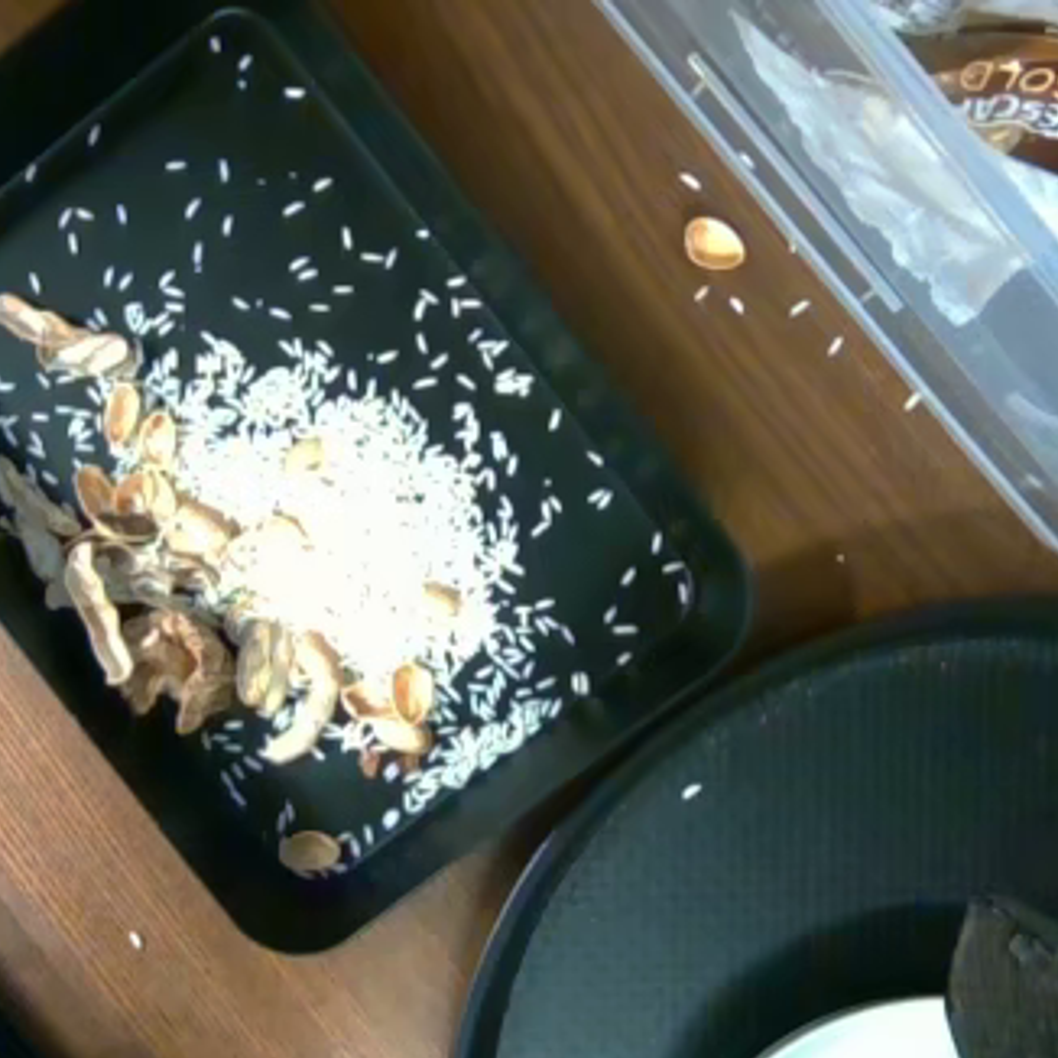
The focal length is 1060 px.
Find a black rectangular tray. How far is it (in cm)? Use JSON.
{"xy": [98, 118], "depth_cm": 34.4}
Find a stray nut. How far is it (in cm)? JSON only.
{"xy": [712, 238], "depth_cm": 34.3}
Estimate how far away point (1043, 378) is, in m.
0.334
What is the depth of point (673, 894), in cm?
35.4
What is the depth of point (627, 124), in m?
0.344
